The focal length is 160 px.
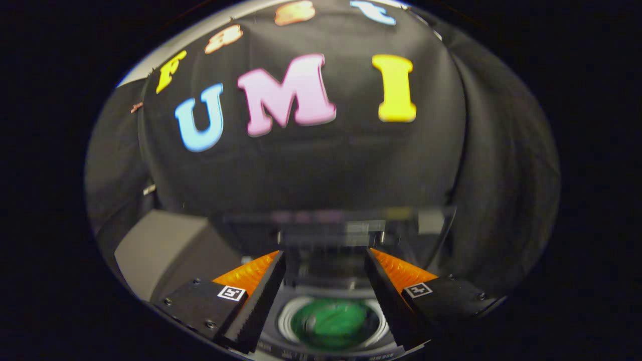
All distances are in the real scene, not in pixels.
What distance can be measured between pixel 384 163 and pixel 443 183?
37.6 cm

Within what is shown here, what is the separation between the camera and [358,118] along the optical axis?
582 millimetres

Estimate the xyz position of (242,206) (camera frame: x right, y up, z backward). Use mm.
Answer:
(-477, -126, -855)

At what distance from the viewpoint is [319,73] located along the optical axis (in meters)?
0.487

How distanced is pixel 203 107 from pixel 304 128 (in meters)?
0.565

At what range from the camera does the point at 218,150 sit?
0.684m

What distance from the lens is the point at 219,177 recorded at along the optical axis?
0.766 meters

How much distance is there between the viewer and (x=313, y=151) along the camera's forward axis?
668 mm

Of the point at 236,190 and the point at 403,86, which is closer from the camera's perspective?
the point at 403,86

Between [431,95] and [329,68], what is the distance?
1.480 ft

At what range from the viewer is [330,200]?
78.7cm

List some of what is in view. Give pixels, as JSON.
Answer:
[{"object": "grey box-like block", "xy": [160, 245]}]

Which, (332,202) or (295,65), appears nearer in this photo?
(295,65)

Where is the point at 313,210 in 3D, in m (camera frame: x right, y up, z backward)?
(-0.061, -0.138, -0.828)

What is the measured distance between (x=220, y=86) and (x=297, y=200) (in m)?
0.769

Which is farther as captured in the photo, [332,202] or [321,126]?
[332,202]

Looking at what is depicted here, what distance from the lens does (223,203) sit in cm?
86.2

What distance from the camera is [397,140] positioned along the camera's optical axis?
0.615 meters
